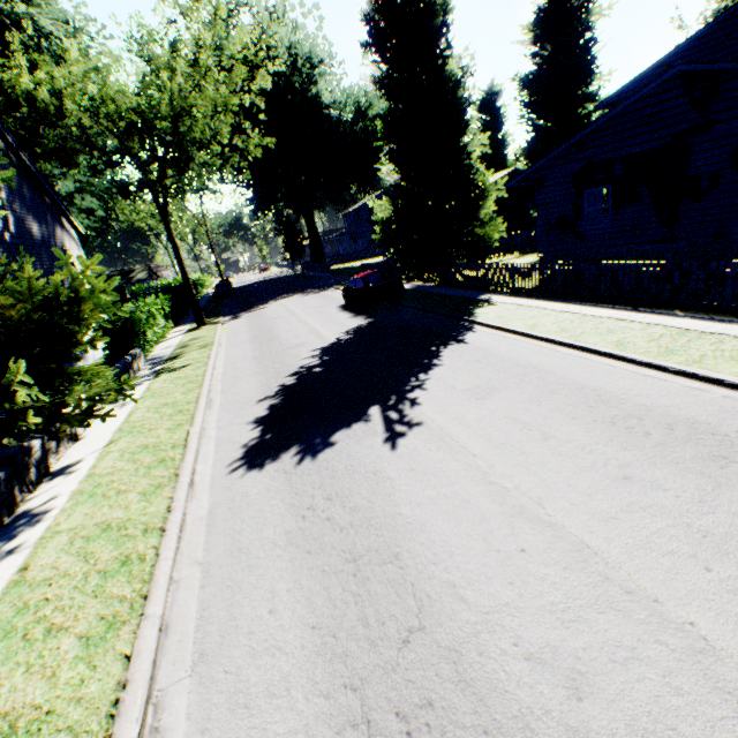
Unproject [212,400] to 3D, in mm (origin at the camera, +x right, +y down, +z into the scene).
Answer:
(-4357, 884, 10289)

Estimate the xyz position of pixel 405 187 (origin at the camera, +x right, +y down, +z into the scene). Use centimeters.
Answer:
(193, -965, 1961)

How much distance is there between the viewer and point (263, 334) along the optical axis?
57.7ft

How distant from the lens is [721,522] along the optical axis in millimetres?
3791

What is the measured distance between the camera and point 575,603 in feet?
10.9

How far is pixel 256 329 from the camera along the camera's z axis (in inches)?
764

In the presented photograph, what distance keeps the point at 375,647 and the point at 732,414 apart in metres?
5.97

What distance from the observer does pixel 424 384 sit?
8508 mm

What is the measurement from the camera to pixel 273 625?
12.1ft

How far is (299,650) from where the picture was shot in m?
3.40

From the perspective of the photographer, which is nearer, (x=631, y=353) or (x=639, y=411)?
(x=639, y=411)

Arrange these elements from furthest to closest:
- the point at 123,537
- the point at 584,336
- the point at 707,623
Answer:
the point at 584,336
the point at 123,537
the point at 707,623

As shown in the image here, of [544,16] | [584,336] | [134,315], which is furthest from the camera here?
[544,16]

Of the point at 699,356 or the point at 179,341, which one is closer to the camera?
the point at 699,356

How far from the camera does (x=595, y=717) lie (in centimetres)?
257

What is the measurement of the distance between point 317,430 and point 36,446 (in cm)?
572

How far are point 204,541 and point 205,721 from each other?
2262 mm

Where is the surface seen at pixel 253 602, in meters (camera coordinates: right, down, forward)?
(-1.25, 2.52, 3.98)

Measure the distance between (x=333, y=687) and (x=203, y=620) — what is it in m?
1.67

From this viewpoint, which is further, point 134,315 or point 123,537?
point 134,315

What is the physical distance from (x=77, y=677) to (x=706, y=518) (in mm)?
6414

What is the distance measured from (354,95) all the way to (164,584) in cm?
5117

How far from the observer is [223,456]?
23.5ft
